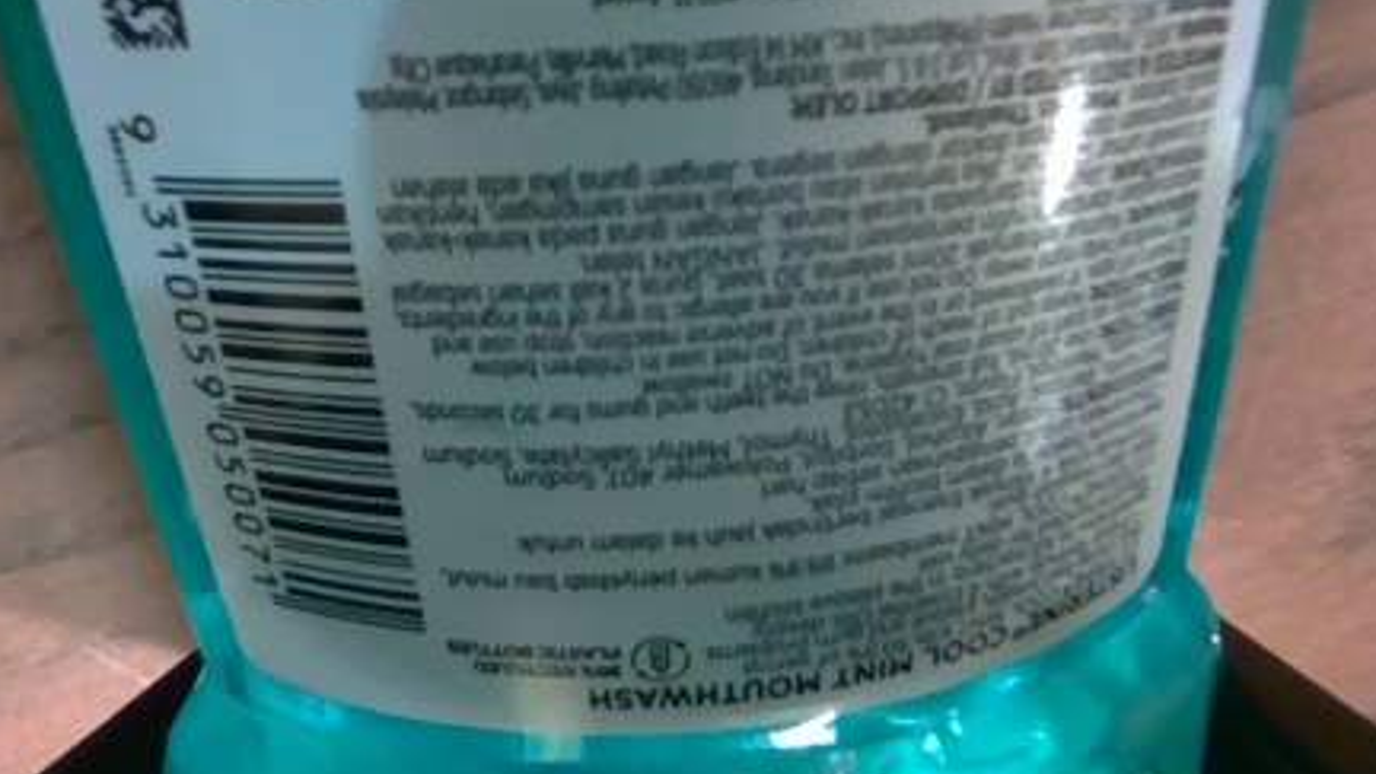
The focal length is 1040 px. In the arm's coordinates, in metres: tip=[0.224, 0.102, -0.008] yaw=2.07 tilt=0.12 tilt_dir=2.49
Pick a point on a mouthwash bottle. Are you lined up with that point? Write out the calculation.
Mouthwash bottle: at (715, 205)
Spot straight below the gripper: (662, 617)
Offset right in the image ~ 0.000 m
Offset up in the image ~ 0.052 m
Image right, in the arm's axes = (cos(yaw), sin(yaw)) = (cos(2.07), sin(2.07)) = (-0.479, 0.878)
Image up, in the arm's axes = (-sin(yaw), cos(yaw)) = (-0.878, -0.479)
Move = offset right * image right + offset up * image up = 0.000 * (-0.479, 0.878) + 0.052 * (-0.878, -0.479) = (-0.046, -0.025) m
New position = tip + move = (0.224, 0.102) + (-0.046, -0.025) = (0.178, 0.077) m
Distance to move = sqrt((-0.046)**2 + (-0.025)**2) = 0.052 m
Lined up (within 0.02 m)? 0.052 >= 0.02, so no
